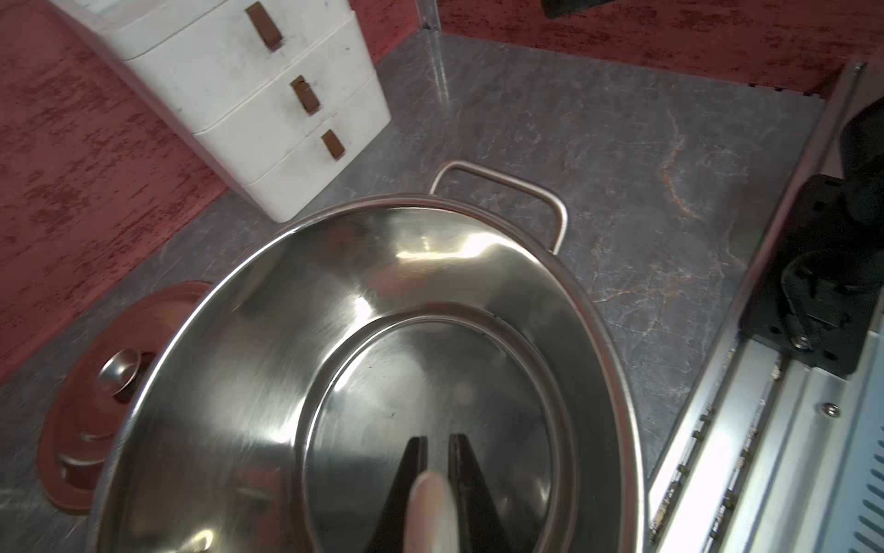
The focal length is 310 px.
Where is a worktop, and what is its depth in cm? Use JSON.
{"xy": [621, 167], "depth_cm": 39.9}
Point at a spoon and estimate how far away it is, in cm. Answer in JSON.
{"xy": [430, 507], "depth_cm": 6.7}
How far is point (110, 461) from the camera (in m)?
0.16
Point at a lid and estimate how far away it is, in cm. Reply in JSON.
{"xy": [86, 430], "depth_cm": 36.2}
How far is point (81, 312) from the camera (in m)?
0.51
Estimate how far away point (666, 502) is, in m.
0.24
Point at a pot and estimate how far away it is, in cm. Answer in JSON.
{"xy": [268, 296], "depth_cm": 23.4}
